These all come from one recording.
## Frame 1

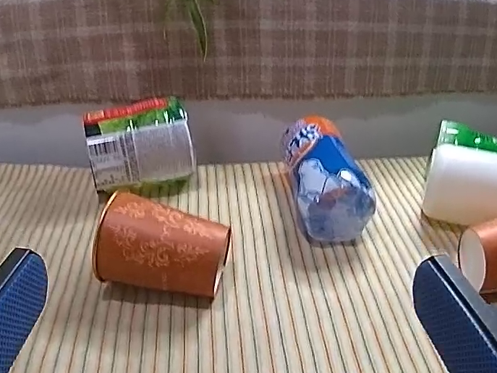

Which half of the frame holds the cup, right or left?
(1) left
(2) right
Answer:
(1) left
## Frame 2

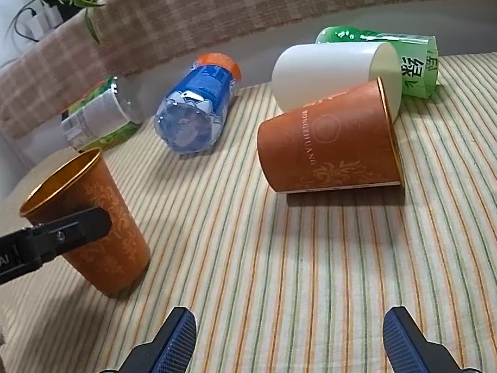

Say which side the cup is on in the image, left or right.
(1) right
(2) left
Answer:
(1) right
